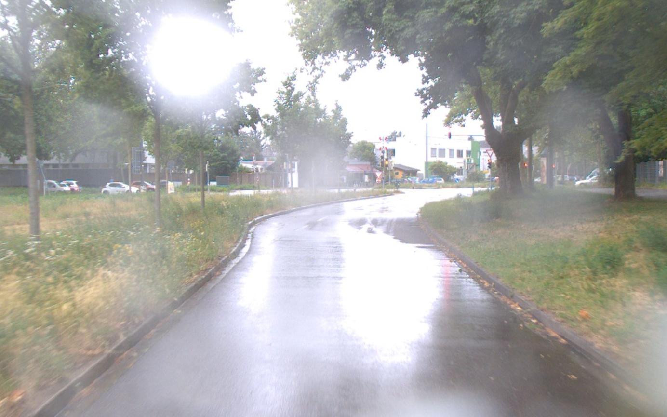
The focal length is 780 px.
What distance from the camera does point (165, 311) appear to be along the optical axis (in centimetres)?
830

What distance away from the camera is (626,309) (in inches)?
324

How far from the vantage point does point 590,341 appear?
7309 millimetres

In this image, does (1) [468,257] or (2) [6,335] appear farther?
(1) [468,257]

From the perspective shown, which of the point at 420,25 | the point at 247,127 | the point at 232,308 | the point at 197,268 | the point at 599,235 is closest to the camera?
the point at 232,308

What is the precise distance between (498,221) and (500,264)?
30.2ft

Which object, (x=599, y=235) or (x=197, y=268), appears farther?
(x=599, y=235)

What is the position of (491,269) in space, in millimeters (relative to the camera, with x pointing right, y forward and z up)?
(2525, 12512, -926)

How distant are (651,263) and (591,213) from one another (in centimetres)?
1063

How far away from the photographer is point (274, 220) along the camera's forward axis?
1114 inches

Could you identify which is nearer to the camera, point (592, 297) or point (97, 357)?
point (97, 357)

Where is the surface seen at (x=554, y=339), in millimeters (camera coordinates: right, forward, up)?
(2173, 7767, -1228)

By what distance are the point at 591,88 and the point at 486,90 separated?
19.5 metres

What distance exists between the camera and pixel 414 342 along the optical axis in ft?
24.4

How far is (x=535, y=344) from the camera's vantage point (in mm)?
7483

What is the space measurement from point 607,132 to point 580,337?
15.5 metres

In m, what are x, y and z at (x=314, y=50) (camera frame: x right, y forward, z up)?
(-0.70, 28.54, 5.56)

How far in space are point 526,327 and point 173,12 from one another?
10323mm

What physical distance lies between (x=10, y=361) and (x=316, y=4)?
70.9 ft

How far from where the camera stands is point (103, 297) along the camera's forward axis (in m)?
6.81

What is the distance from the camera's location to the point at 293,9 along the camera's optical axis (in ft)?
101

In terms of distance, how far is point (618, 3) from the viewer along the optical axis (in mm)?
10221

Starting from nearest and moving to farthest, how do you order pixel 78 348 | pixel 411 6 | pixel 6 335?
pixel 6 335 → pixel 78 348 → pixel 411 6
